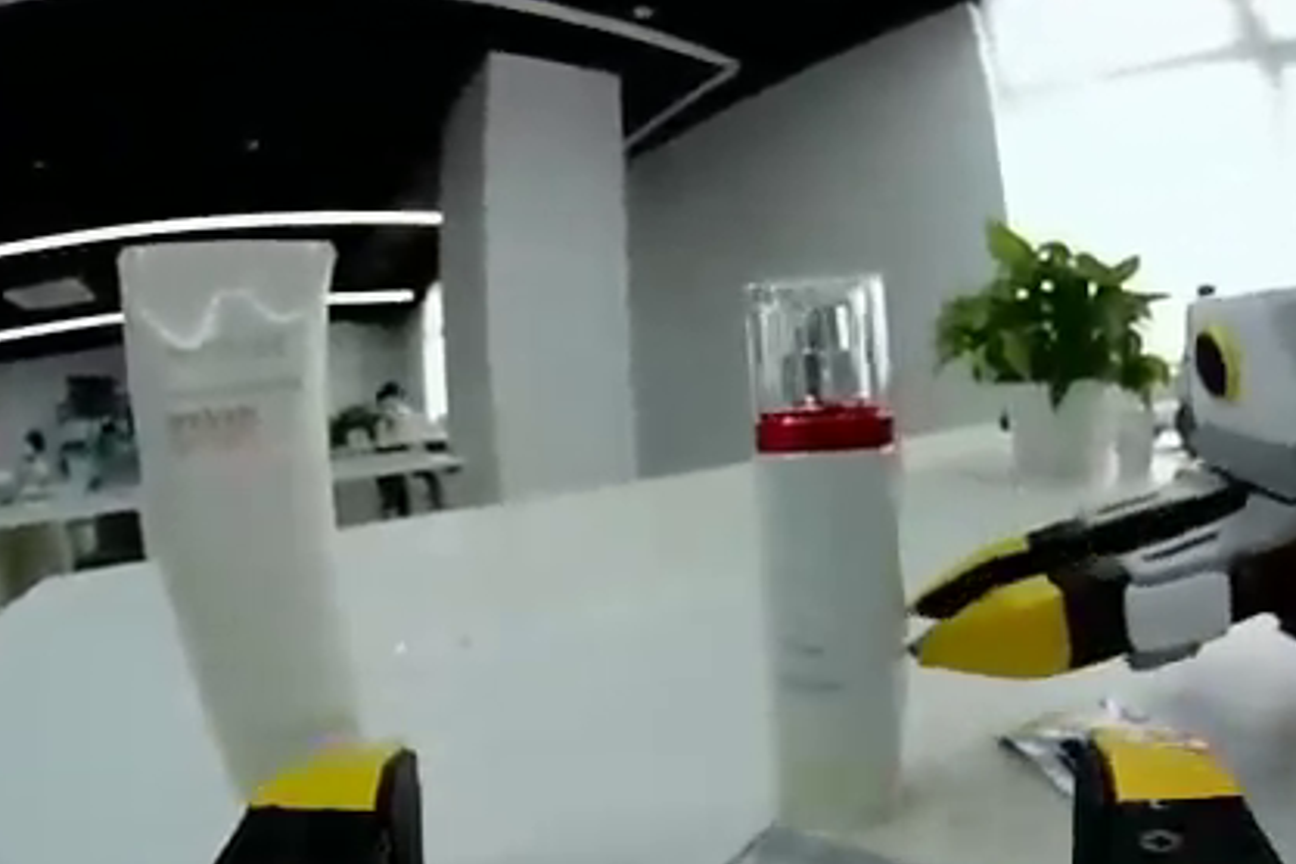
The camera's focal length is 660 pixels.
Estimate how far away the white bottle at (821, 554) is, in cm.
18.3
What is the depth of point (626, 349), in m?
3.046
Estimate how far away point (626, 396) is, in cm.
305.5
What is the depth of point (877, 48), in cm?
265.1
